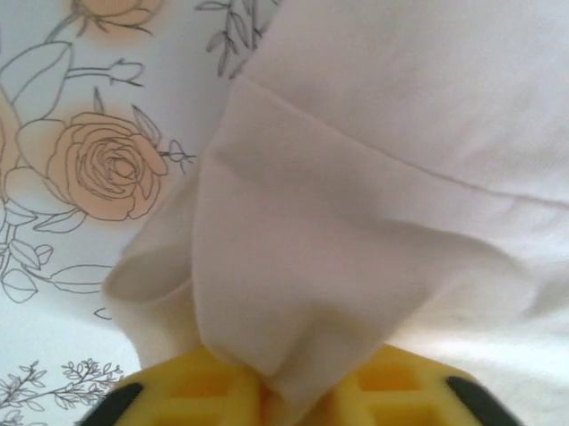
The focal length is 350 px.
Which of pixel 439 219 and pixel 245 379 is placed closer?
pixel 245 379

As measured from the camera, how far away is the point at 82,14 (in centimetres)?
7.5

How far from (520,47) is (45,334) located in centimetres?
14.1

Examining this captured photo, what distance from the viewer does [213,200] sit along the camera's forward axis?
3.29 inches

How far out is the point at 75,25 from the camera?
75mm

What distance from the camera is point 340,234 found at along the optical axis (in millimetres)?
86

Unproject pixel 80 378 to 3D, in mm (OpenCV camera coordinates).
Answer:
(-60, 48, 101)

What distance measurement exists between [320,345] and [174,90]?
0.066m

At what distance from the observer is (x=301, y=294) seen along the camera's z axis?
79mm

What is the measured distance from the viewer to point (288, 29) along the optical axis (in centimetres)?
7.6

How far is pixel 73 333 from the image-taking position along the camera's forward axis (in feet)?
0.318

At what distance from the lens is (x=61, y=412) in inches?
4.10

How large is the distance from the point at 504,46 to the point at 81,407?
15.0 cm

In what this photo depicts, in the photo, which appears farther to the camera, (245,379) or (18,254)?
(18,254)

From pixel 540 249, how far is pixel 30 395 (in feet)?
0.493

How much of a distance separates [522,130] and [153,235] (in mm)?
95

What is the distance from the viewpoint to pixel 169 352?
92 mm

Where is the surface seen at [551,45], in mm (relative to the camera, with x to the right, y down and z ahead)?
(61, -38, 78)

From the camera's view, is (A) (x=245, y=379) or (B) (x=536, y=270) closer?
(A) (x=245, y=379)

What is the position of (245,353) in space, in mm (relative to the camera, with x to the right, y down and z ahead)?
(-8, 30, 74)

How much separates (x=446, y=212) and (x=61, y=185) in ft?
0.316
